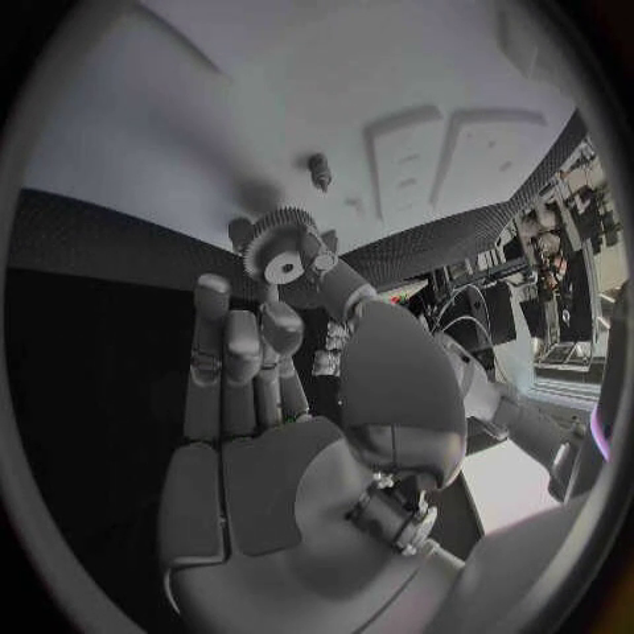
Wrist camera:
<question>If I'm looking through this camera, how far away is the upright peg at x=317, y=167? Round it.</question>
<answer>roughly 10 cm</answer>
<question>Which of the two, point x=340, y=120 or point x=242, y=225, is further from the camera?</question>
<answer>point x=242, y=225</answer>
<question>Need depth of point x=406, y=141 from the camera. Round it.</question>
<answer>roughly 9 cm</answer>
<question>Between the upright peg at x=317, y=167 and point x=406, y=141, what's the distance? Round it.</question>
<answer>roughly 6 cm</answer>
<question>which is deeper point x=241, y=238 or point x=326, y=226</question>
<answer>point x=326, y=226</answer>
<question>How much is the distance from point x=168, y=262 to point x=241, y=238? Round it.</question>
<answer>roughly 11 cm</answer>
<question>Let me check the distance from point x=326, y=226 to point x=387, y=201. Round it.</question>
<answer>roughly 7 cm</answer>
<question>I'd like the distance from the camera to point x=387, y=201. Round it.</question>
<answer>roughly 16 cm</answer>
